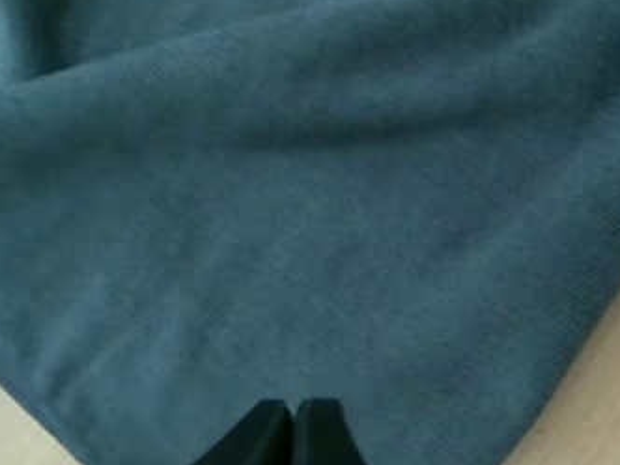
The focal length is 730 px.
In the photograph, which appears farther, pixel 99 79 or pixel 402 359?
pixel 99 79

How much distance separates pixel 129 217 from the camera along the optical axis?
12.24 inches

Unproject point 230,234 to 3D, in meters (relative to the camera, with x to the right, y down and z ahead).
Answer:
(-0.031, 0.001, 0.292)

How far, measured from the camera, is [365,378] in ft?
0.850

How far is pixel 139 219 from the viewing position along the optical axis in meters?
0.309

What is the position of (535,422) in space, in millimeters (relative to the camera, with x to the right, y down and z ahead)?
(76, 65, 239)

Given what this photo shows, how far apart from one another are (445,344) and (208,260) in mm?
102

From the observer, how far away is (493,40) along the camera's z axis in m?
0.268

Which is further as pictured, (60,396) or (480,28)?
(60,396)

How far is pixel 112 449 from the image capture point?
0.292 m

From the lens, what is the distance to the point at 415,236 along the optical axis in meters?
0.263

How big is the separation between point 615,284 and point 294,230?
11.9cm

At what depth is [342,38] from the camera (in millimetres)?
272

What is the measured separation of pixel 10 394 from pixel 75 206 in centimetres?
8.5

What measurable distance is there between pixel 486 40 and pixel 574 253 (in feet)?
0.289

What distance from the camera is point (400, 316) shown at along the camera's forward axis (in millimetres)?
259

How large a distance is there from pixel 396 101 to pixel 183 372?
0.437ft

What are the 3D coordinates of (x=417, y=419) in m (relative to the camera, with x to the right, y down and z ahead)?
(0.038, 0.065, 0.249)

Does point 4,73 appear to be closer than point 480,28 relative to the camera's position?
No

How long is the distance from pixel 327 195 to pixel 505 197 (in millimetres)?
67

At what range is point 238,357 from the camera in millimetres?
280

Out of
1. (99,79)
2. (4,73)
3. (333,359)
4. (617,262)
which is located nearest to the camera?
(617,262)

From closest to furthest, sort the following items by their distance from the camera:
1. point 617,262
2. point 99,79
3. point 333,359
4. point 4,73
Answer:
point 617,262, point 333,359, point 99,79, point 4,73
